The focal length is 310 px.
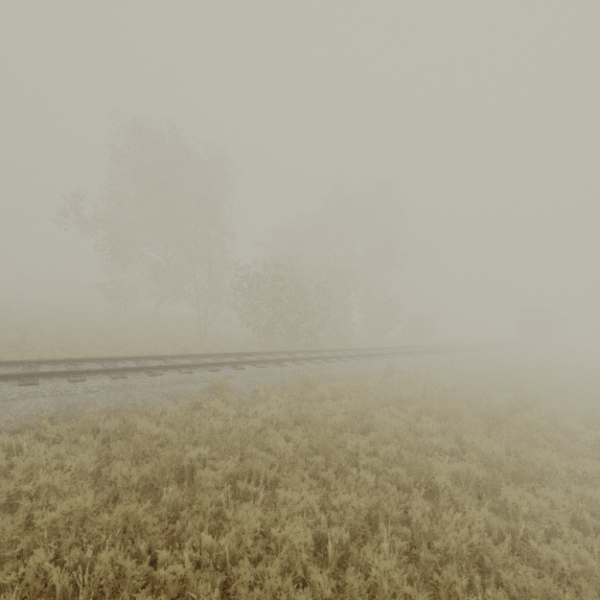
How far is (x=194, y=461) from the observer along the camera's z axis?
5800 millimetres

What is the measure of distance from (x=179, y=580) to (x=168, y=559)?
0.27 metres

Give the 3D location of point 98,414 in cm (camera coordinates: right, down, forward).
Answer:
(-474, 269, 718)

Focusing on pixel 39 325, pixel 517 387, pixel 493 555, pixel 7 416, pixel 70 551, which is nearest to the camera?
pixel 70 551

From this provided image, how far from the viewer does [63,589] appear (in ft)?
10.9

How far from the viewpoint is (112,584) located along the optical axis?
340 cm

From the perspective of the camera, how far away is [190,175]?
25.2 m

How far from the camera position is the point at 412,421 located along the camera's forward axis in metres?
8.92

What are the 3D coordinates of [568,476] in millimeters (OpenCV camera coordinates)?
(6014, 3952, 6910)

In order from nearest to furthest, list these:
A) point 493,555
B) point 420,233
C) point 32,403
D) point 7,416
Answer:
point 493,555, point 7,416, point 32,403, point 420,233

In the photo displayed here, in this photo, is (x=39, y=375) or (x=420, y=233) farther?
(x=420, y=233)

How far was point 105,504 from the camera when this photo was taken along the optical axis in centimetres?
481

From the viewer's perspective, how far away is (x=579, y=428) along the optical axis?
361 inches

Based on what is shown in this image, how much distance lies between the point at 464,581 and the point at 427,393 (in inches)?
350

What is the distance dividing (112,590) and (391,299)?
27085 mm

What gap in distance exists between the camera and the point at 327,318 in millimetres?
21142

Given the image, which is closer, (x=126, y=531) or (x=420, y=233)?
(x=126, y=531)

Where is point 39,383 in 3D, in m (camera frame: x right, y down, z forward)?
(-6.66, 2.14, 7.82)

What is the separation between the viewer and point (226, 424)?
24.9 ft

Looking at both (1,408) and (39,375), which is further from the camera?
(39,375)

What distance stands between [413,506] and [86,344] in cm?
1467

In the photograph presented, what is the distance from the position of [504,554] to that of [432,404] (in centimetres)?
667
